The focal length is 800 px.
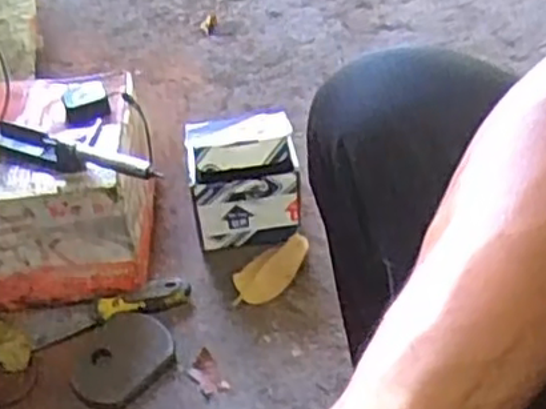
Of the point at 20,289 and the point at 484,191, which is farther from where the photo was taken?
the point at 20,289

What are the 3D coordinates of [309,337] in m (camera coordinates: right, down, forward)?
(0.038, 0.142, 0.860)

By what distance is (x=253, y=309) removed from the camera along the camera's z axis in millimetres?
890

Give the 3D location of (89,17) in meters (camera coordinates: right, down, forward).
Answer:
(-0.317, -0.322, 1.363)

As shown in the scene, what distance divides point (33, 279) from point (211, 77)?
0.473 meters

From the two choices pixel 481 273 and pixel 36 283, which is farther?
pixel 36 283

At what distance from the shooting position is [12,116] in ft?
3.018

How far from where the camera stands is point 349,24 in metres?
1.288

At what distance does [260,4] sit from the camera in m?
1.347

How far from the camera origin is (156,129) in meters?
1.128

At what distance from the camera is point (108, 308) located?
882 mm

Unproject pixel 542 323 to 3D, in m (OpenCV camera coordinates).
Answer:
(0.106, 0.046, 0.322)

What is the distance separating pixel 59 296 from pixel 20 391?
0.375ft

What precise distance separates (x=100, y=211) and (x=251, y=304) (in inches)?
8.01

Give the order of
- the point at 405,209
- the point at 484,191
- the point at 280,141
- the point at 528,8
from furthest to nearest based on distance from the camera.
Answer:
1. the point at 528,8
2. the point at 280,141
3. the point at 405,209
4. the point at 484,191

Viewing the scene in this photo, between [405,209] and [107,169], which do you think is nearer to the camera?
[405,209]

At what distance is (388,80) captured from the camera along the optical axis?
1.483 ft

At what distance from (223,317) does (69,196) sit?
0.215 meters

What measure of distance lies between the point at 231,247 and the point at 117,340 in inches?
7.00

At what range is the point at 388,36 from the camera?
1.264m

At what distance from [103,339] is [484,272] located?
0.614m

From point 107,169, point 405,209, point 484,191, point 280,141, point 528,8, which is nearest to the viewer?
point 484,191

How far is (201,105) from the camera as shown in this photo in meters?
1.177
